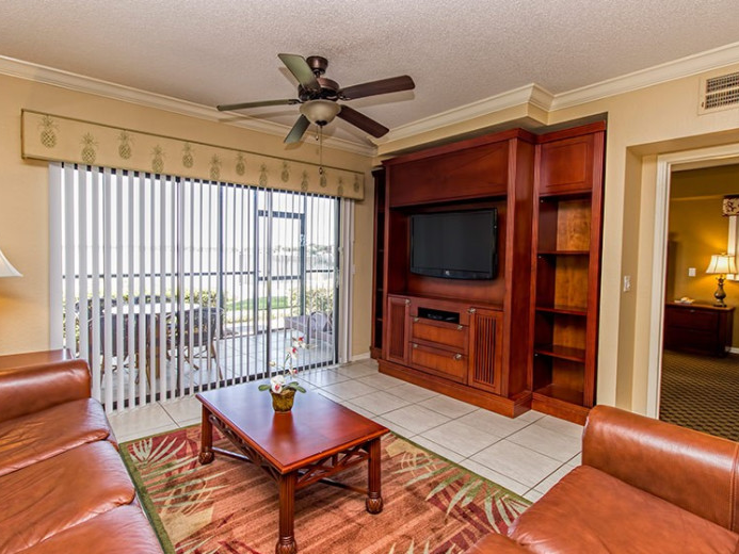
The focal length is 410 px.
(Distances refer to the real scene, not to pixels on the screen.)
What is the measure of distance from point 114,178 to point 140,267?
77cm

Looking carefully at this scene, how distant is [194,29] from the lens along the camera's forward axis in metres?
2.46

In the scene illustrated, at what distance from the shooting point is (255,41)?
261cm

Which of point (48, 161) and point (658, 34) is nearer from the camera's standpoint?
point (658, 34)

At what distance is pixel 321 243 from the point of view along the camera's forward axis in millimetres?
4769

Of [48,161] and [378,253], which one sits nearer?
[48,161]

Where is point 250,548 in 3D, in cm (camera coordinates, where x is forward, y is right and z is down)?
(187, -55, 125)

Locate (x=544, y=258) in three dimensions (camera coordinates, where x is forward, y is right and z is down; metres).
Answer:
(3.72, 1.57, -0.17)

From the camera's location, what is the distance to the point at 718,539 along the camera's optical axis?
1.38 meters

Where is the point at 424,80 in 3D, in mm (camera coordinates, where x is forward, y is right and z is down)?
(3204, 428, -1533)

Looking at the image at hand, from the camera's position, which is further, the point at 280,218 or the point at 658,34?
the point at 280,218

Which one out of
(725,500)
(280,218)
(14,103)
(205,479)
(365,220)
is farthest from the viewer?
(365,220)

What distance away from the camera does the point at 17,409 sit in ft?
7.10

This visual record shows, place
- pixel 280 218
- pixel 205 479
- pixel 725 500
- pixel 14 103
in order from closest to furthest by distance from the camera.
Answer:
pixel 725 500 → pixel 205 479 → pixel 14 103 → pixel 280 218

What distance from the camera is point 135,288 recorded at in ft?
11.5

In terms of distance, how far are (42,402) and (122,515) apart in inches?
50.3

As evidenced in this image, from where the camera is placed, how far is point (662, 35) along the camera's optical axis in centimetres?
253

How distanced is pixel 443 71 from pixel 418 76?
0.19 m

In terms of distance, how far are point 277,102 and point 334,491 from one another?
2.31 meters

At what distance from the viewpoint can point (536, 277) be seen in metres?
3.64

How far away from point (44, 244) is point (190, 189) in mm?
1208

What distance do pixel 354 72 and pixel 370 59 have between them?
0.82ft

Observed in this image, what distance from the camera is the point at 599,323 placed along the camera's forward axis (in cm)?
332
